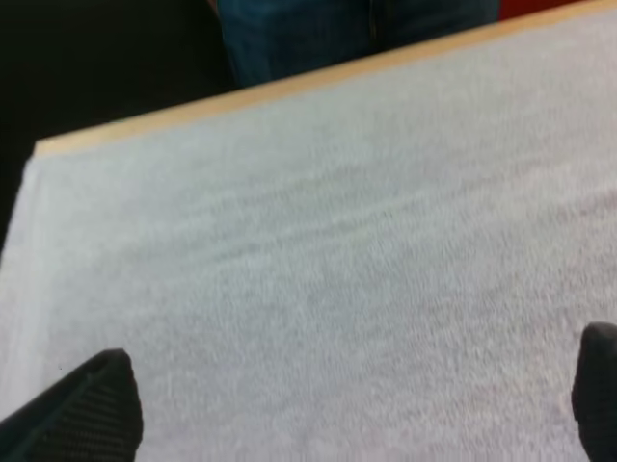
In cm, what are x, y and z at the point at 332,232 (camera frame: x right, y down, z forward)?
(0.8, -0.6, 37.5)

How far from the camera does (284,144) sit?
0.448m

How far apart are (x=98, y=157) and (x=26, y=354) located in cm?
18.8

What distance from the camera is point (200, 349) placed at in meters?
0.327

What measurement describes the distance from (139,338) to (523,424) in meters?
0.211

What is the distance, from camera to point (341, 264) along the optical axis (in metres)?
0.355

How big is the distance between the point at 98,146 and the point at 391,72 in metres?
0.249

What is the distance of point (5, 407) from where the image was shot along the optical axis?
12.60 inches

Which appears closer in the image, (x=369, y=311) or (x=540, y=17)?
(x=369, y=311)

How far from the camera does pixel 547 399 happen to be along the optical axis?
278 mm

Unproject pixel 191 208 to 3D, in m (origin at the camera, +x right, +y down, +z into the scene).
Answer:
(-0.091, -0.023, 0.415)

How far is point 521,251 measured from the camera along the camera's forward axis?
34.0cm

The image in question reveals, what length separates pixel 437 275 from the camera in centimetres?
33.8

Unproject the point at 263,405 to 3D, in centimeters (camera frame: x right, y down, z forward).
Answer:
(-2.8, 8.3, 29.7)

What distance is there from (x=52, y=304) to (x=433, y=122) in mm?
288

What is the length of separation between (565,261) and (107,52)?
2.665ft

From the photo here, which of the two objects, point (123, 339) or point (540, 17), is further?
point (540, 17)

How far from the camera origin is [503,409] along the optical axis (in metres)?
0.278

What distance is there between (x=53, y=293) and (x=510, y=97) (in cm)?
34.6

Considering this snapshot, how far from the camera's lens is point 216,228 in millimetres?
396

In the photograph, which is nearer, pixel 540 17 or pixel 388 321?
pixel 388 321
